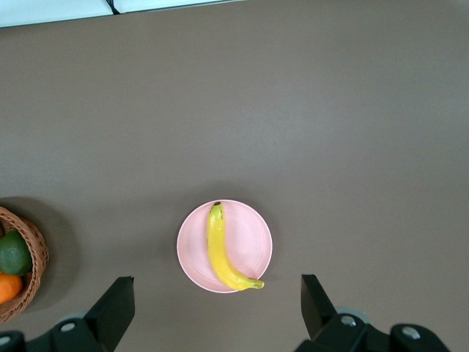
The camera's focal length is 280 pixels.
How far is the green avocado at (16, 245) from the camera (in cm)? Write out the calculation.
Real span ≈ 8.6 cm
Endpoints: (16, 229), (16, 274)
Apparent span = 274 − 229 = 45 px
Depth = focal length × real span ÷ apparent span = 280 × 8.6 ÷ 45 = 53.5 cm
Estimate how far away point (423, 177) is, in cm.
60.6
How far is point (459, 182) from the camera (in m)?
0.607
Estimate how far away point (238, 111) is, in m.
0.592
